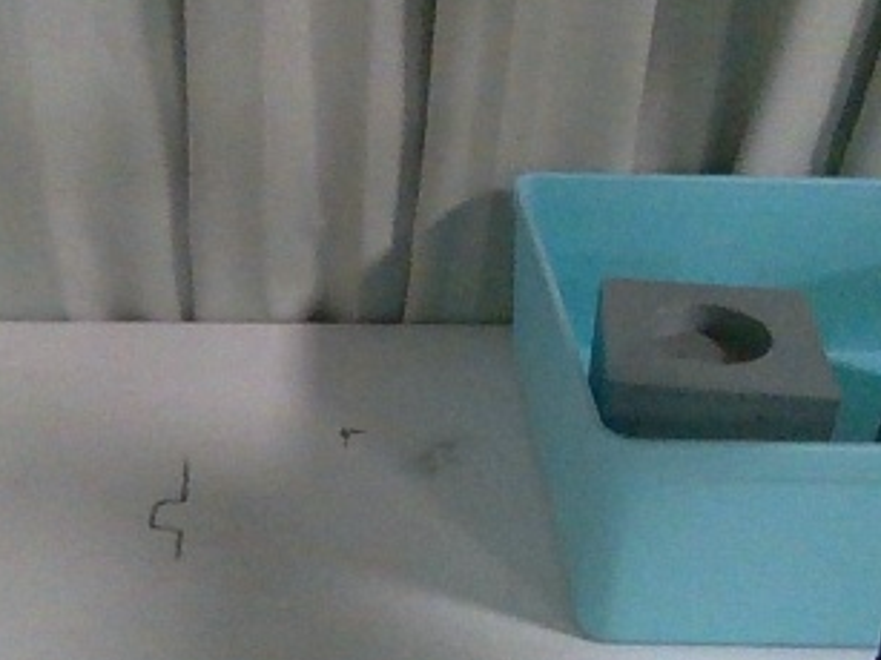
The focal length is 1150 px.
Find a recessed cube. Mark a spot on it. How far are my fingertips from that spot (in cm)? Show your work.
Where the fingertips would meet: pixel (389, 594), depth ~ 10.2 cm
Recessed cube: pixel (701, 363), depth ~ 46.7 cm
Ahead = object depth - fingertip depth = 46.7 - 10.2 = 36.5 cm
Right of the fingertips ~ 16.0 cm
Down from the fingertips ~ -1.7 cm
Straight-line distance = sqrt(ahead**2 + right**2 + down**2) = sqrt(36.5**2 + 16.0**2 + (-1.7)**2) = 39.9 cm
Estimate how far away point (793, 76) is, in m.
0.574
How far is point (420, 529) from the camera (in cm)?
51.1
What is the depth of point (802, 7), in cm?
55.3
